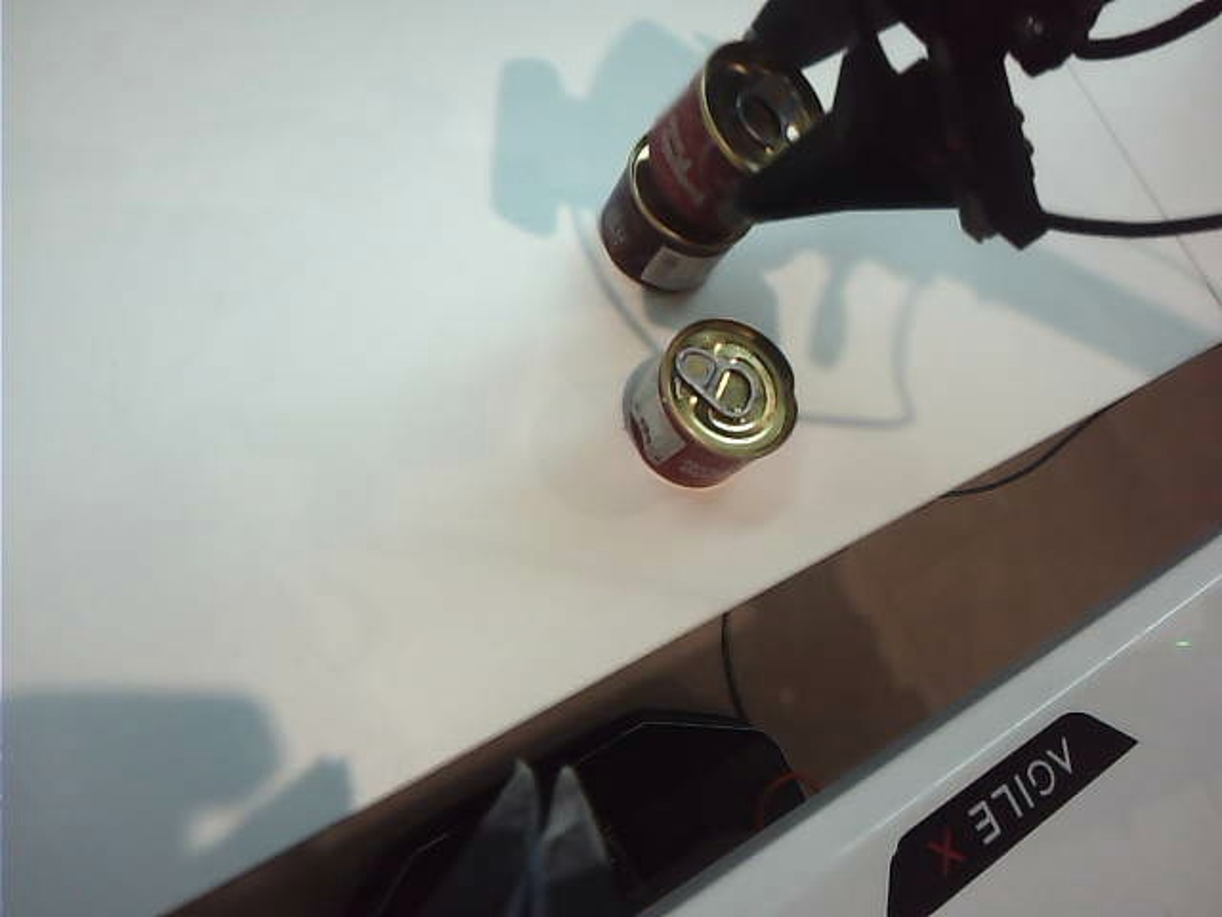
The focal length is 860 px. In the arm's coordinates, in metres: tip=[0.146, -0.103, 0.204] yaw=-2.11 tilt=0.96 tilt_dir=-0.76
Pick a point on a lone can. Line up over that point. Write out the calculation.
Lone can: at (707, 405)
Where the gripper would land: (404, 829)
Offset right in the picture ≈ 0.083 m
Offset up in the picture ≈ 0.136 m
Picture right, in the arm's axes = (cos(yaw), sin(yaw)) = (cos(-2.11), sin(-2.11)) = (-0.513, -0.858)
Picture up, in the arm's axes = (-sin(yaw), cos(yaw)) = (0.858, -0.513)
Move = offset right × picture right + offset up × picture up = 0.083 × (-0.513, -0.858) + 0.136 × (0.858, -0.513) = (0.074, -0.141) m
Goal = tip + move = (0.146, -0.103) + (0.074, -0.141) = (0.220, -0.244) m
Length of the move = √(0.074² + (-0.141)²) = 0.159 m
Already lined up (within 0.02 m)? 0.159 ≥ 0.02, so no
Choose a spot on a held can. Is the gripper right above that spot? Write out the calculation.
Held can: at (711, 134)
Where the gripper would land: (404, 829)
Offset right in the picture ≈ 0.065 m
Offset up in the picture ≈ 0.208 m
Picture right, in the arm's axes = (cos(yaw), sin(yaw)) = (cos(-2.11), sin(-2.11)) = (-0.513, -0.858)
Picture up, in the arm's axes = (-sin(yaw), cos(yaw)) = (0.858, -0.513)
Move = offset right × picture right + offset up × picture up = 0.065 × (-0.513, -0.858) + 0.208 × (0.858, -0.513) = (0.145, -0.162) m
Goal = tip + move = (0.146, -0.103) + (0.145, -0.162) = (0.291, -0.265) m
Length of the move = √(0.145² + (-0.162)²) = 0.217 m
Lined up (within 0.02 m)? 0.217 ≥ 0.02, so no
